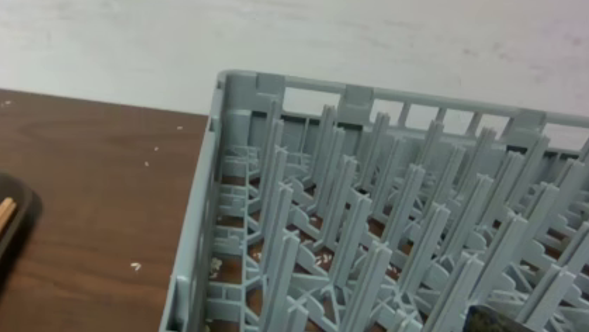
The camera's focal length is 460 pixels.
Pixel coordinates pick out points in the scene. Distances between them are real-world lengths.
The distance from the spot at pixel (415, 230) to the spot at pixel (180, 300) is 26.6 centimetres.
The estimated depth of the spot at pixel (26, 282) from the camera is 29.9 centimetres.
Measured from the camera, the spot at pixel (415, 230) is 41.0 centimetres away.
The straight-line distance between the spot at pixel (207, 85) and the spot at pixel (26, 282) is 35.2 centimetres.
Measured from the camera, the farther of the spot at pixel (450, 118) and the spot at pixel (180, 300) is the spot at pixel (450, 118).
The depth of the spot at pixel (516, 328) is 8.7 centimetres.
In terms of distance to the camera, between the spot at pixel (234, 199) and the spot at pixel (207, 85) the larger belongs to the spot at pixel (207, 85).
